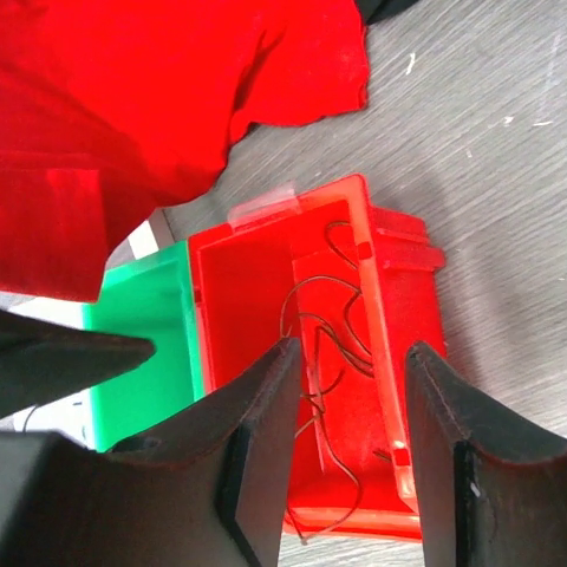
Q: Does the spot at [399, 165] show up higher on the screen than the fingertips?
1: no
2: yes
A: 2
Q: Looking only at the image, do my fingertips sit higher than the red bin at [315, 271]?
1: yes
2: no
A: 2
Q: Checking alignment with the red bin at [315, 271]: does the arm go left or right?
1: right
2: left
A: 2
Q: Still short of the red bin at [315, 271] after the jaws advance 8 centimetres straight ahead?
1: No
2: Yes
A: 2
